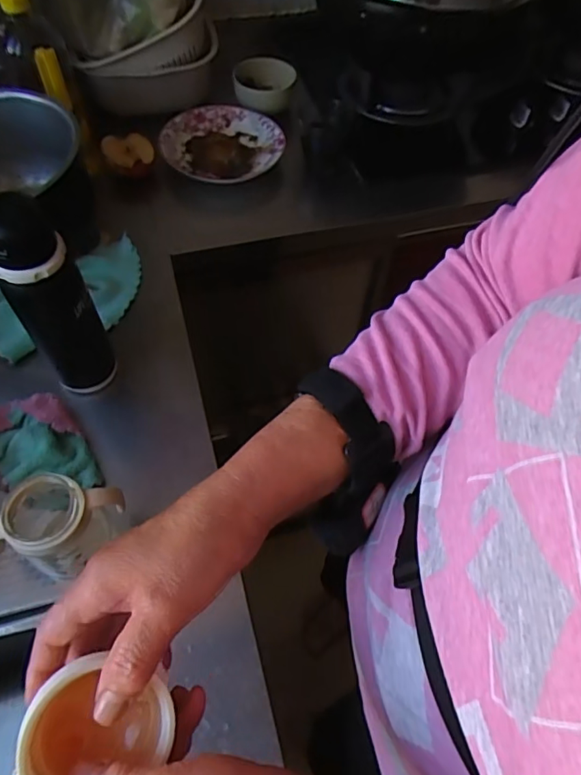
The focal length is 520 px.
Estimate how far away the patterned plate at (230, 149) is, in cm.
84.9
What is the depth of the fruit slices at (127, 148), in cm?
79.8
